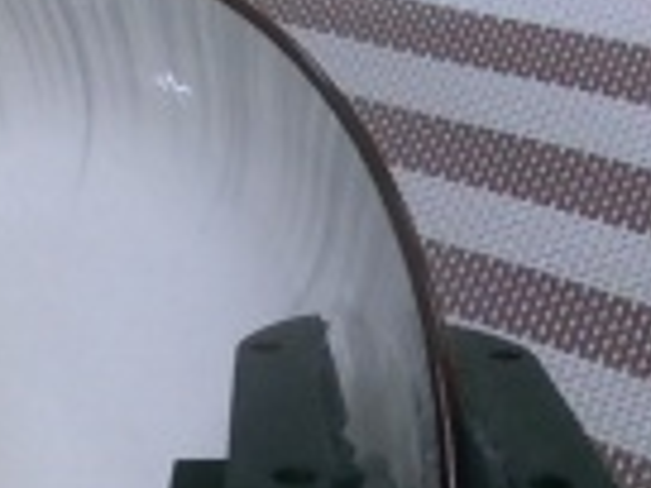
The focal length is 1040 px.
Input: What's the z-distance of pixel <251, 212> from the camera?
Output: 13.4 centimetres, roughly.
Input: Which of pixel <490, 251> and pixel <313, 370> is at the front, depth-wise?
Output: The closer one is pixel <313, 370>.
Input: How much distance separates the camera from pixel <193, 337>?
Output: Its depth is about 14.7 centimetres.
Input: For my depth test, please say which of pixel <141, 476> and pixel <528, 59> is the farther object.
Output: The more distant is pixel <528, 59>.
